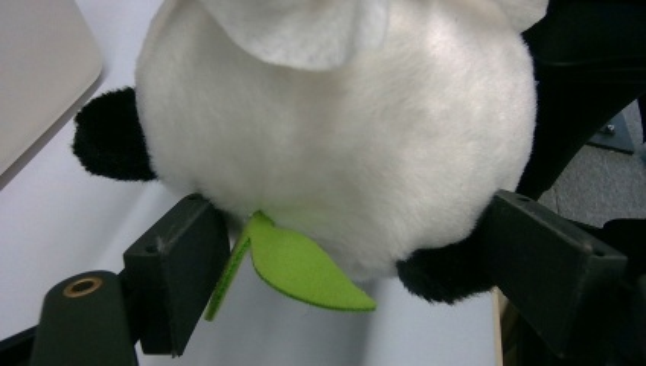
- Longest visible extent of the green felt leaf at (x=294, y=266)?
A: 0.015 metres
B: 0.066 metres
C: 0.031 metres
- C
- At what distance from the camera does the panda toy appear?
A: 0.064 metres
B: 0.126 metres
- A
